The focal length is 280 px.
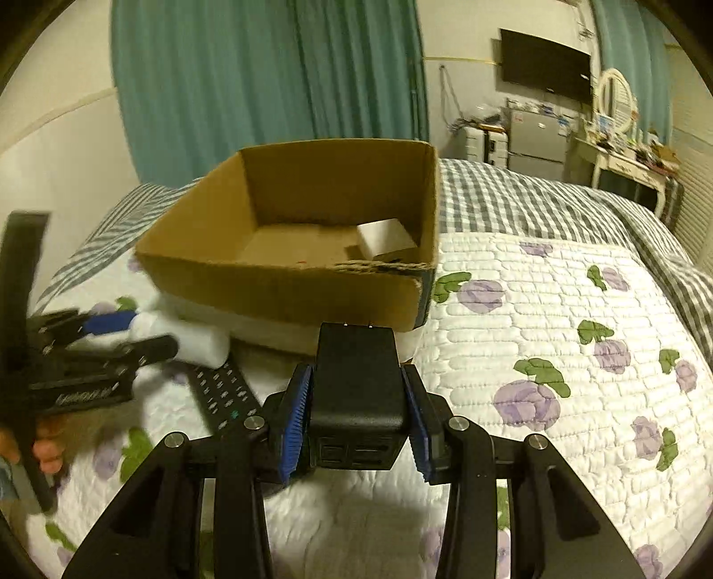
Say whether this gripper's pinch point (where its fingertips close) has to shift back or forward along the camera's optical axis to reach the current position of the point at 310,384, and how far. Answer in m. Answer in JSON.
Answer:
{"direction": "back", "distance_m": 0.022}

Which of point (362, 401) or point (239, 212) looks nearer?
point (362, 401)

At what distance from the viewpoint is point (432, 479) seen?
65 millimetres

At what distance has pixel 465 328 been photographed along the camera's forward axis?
210 millimetres

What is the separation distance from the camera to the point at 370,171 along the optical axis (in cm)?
26.6

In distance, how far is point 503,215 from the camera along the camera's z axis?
305 millimetres

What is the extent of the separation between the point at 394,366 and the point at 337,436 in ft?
0.125

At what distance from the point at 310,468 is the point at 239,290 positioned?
0.112m

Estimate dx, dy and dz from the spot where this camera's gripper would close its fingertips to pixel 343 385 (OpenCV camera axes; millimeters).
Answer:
(-6, -3, -27)

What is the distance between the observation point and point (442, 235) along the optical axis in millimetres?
297

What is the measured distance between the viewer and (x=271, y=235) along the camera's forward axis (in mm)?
323

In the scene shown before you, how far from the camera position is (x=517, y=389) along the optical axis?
0.157m

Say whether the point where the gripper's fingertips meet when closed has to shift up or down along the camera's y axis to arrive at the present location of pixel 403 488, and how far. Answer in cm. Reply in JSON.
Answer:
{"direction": "down", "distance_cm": 6.5}

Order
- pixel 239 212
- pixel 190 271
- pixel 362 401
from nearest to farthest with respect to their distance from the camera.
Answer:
pixel 362 401, pixel 190 271, pixel 239 212

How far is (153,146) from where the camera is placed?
0.762m

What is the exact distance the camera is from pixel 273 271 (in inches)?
5.23

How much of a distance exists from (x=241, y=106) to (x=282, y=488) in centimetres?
165.8

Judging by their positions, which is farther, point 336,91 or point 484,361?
point 336,91

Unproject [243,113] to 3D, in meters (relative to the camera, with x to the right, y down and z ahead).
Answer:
(-0.622, -1.030, 1.173)

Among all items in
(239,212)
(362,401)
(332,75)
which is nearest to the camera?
(362,401)

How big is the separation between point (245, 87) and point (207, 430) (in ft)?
5.546

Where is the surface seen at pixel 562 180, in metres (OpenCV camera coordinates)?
(1.395, -0.803, 1.339)

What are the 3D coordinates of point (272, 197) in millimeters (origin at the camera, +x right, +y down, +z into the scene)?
(-104, -125, 311)

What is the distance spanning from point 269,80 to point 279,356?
1.864 metres

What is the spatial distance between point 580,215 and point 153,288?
0.589 m

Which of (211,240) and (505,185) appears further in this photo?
(505,185)

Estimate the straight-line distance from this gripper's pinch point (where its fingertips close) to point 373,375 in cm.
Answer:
2.4
